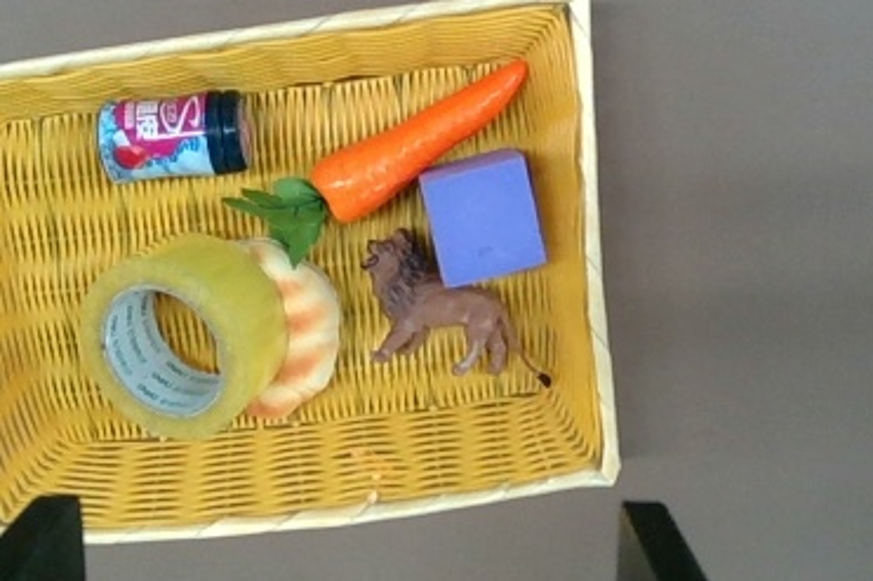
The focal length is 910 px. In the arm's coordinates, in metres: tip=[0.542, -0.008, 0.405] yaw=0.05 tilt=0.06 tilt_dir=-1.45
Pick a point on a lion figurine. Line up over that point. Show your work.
Lion figurine: at (410, 292)
Spot straight below the gripper: (391, 181)
Error right in the image ≈ 0.011 m
Error up in the image ≈ -0.070 m
Image right, in the arm's axes = (cos(yaw), sin(yaw)) = (cos(0.05), sin(0.05)) = (0.999, 0.050)
Image up, in the arm's axes = (-sin(yaw), cos(yaw)) = (-0.050, 0.999)
Move = error right × image right + error up × image up = 0.011 × (0.999, 0.050) + (-0.070) × (-0.050, 0.999) = (0.014, -0.069) m
New position = tip + move = (0.542, -0.008) + (0.014, -0.069) = (0.556, -0.077) m
Length of the move = √(0.014² + (-0.069)²) = 0.070 m
Lined up to begin with (within 0.02 m)? 0.070 ≥ 0.02, so no
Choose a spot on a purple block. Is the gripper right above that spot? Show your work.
Purple block: at (478, 198)
Spot straight below the gripper: (391, 181)
Error right in the image ≈ 0.049 m
Error up in the image ≈ -0.007 m
Image right, in the arm's axes = (cos(yaw), sin(yaw)) = (cos(0.05), sin(0.05)) = (0.999, 0.050)
Image up, in the arm's axes = (-sin(yaw), cos(yaw)) = (-0.050, 0.999)
Move = error right × image right + error up × image up = 0.049 × (0.999, 0.050) + (-0.007) × (-0.050, 0.999) = (0.049, -0.005) m
New position = tip + move = (0.542, -0.008) + (0.049, -0.005) = (0.591, -0.013) m
Length of the move = √(0.049² + (-0.005)²) = 0.049 m
Lined up (within 0.02 m)? 0.049 ≥ 0.02, so no
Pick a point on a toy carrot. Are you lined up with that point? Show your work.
Toy carrot: at (363, 175)
Spot straight below the gripper: (391, 181)
Error right in the image ≈ -0.016 m
Error up in the image ≈ 0.004 m
Image right, in the arm's axes = (cos(yaw), sin(yaw)) = (cos(0.05), sin(0.05)) = (0.999, 0.050)
Image up, in the arm's axes = (-sin(yaw), cos(yaw)) = (-0.050, 0.999)
Move = error right × image right + error up × image up = -0.016 × (0.999, 0.050) + 0.004 × (-0.050, 0.999) = (-0.016, 0.003) m
New position = tip + move = (0.542, -0.008) + (-0.016, 0.003) = (0.526, -0.005) m
Length of the move = √((-0.016)² + 0.003²) = 0.016 m
Lined up (within 0.02 m)? 0.016 < 0.02, so yes
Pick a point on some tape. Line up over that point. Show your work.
Tape: at (182, 401)
Spot straight below the gripper: (391, 181)
Error right in the image ≈ -0.127 m
Error up in the image ≈ -0.129 m
Image right, in the arm's axes = (cos(yaw), sin(yaw)) = (cos(0.05), sin(0.05)) = (0.999, 0.050)
Image up, in the arm's axes = (-sin(yaw), cos(yaw)) = (-0.050, 0.999)
Move = error right × image right + error up × image up = -0.127 × (0.999, 0.050) + (-0.129) × (-0.050, 0.999) = (-0.120, -0.135) m
New position = tip + move = (0.542, -0.008) + (-0.120, -0.135) = (0.422, -0.143) m
Length of the move = √((-0.120)² + (-0.135)²) = 0.181 m
Lined up to begin with (within 0.02 m)? 0.181 ≥ 0.02, so no
